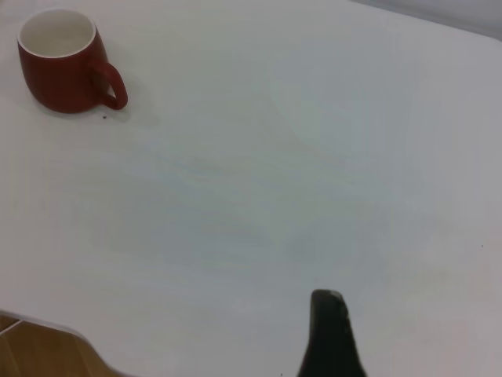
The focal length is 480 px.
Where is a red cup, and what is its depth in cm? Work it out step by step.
Pixel: (63, 75)
Edges: (27, 86), (104, 48)
Span in the image = √((104 - 27)² + (86 - 48)²) = 86 px
True span ≈ 9.5 cm
Distance from the camera = focal length × true span / span in the image = 480 × 9.5 / 86 = 53.0 cm
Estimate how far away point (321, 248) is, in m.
0.51
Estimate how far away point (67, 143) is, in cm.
54.7
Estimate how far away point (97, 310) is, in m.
0.45
